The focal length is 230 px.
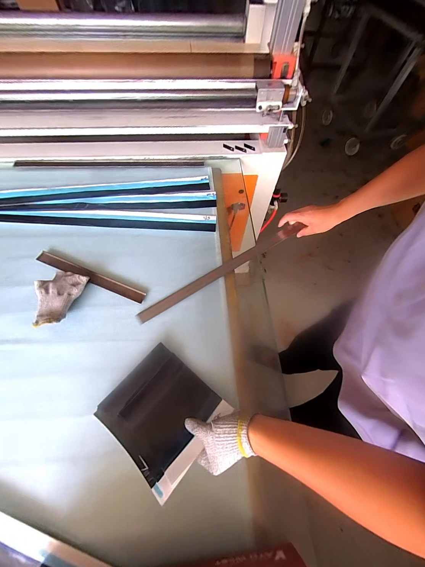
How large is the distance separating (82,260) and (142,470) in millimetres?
454

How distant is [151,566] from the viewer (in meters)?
0.329

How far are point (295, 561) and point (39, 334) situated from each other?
576mm

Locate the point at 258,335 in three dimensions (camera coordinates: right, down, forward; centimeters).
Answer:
(26.3, 30.3, 132.1)

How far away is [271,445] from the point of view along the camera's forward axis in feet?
1.029

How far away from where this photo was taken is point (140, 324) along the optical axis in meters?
0.497

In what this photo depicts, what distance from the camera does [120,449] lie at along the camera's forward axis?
0.405 meters

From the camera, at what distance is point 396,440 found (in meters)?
0.351

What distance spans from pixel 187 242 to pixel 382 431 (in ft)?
1.760

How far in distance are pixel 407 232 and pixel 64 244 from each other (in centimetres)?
68.5

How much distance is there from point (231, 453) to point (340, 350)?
0.265m

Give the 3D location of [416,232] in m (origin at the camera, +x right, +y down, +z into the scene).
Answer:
(0.232, -0.058, 0.260)

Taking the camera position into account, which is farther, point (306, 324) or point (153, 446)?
point (306, 324)

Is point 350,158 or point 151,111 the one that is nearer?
point 151,111

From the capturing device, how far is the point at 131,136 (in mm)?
723

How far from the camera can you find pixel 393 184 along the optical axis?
1.456 feet

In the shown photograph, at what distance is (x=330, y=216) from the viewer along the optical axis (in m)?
0.539

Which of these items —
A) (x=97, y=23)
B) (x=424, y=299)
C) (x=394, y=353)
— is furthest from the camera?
(x=97, y=23)

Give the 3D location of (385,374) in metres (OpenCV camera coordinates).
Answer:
(0.202, 0.107, 0.268)

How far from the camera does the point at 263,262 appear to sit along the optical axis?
1.482 m

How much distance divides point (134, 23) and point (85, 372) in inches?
48.42

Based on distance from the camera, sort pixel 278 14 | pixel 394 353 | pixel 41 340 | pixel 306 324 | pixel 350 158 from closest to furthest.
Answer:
pixel 394 353, pixel 41 340, pixel 278 14, pixel 306 324, pixel 350 158

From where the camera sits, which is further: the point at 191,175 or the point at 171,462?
the point at 191,175
